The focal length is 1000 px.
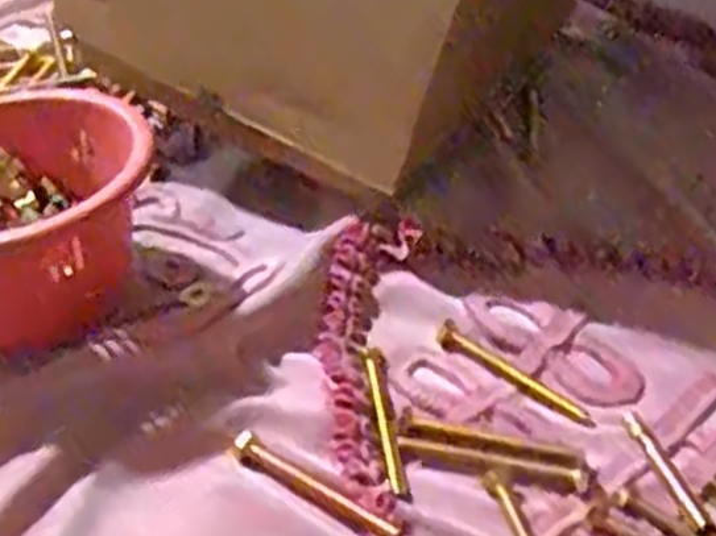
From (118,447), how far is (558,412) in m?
0.259

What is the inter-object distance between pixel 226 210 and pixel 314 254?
0.327ft

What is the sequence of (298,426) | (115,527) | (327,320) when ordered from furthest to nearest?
(327,320) → (298,426) → (115,527)

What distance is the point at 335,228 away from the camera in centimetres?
67.6

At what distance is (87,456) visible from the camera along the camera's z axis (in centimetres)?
55.3

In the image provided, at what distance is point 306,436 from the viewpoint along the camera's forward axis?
0.568 metres

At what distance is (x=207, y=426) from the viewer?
0.572 metres

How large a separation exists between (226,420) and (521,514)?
171mm

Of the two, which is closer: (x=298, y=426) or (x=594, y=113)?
(x=298, y=426)

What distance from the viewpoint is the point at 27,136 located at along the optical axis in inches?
26.16

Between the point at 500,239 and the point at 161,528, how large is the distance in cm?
30.4

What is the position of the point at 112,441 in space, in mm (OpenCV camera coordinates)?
(-139, 99, 560)

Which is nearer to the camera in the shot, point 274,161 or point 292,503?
point 292,503

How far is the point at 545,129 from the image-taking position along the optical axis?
2.252 feet

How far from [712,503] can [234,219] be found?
0.361 metres

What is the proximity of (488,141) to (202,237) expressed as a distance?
21.3 cm

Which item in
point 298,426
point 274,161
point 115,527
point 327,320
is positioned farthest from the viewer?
point 274,161

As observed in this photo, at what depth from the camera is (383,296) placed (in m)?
0.658

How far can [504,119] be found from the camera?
0.674 metres

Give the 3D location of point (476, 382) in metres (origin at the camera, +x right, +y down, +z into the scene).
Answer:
(0.072, 0.070, 0.621)

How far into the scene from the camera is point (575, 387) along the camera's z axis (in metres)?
0.621

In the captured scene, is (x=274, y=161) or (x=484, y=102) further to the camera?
(x=274, y=161)

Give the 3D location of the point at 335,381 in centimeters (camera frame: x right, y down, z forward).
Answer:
(-1.4, 6.8, 59.9)
